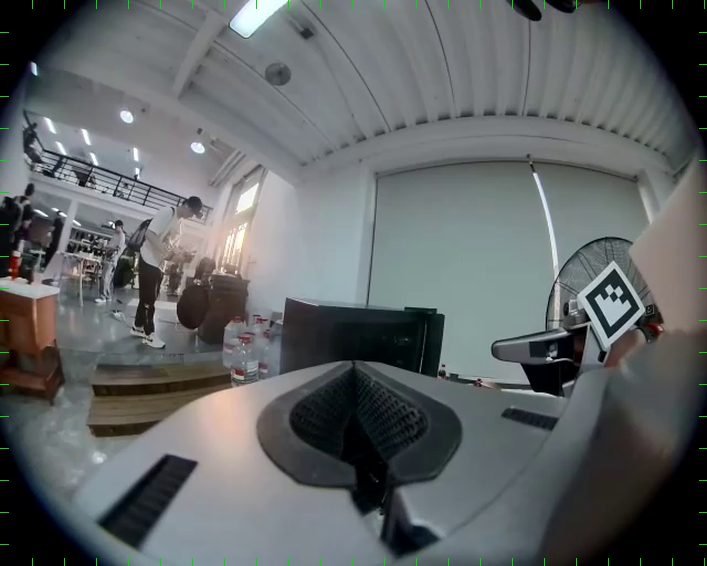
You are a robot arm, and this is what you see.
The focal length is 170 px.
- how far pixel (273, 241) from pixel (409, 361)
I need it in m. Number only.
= 2.80
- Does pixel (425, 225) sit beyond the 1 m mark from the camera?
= Yep
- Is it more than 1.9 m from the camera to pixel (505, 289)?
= Nope
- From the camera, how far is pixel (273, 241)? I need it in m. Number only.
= 2.65
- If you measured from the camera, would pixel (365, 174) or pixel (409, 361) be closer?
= pixel (409, 361)
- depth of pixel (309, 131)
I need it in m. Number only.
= 1.75
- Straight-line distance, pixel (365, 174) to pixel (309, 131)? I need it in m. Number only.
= 0.99
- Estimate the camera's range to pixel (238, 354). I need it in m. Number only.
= 1.34
